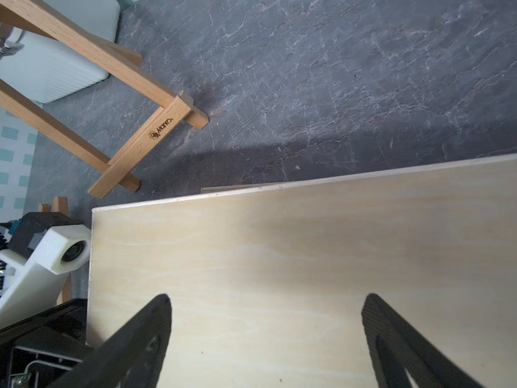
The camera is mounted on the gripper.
Looking at the image, does the pale plywood board @ (459, 239) sit to the right of the end effector?
A) No B) Yes
B

My hand camera: how far up or down to the pale plywood board @ (459, 239) from my aim?
0.010 meters up

Tell me the along-axis distance from the gripper's tips to the pale plywood board @ (459, 239).
A) 0.017 meters B) 0.035 meters C) 0.157 meters D) 0.074 meters
B

